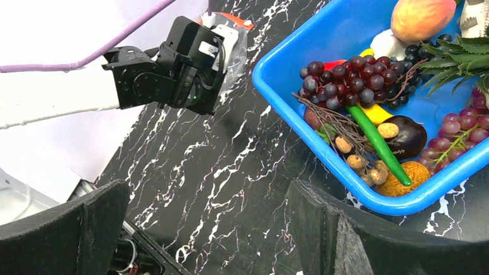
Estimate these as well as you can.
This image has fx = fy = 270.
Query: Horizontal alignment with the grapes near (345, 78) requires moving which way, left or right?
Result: right
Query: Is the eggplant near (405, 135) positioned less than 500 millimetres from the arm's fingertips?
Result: yes
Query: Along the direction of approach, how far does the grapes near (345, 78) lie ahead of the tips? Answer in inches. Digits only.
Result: 10.3
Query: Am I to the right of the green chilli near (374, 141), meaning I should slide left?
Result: no
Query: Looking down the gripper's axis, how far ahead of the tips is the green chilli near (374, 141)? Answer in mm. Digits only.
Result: 136
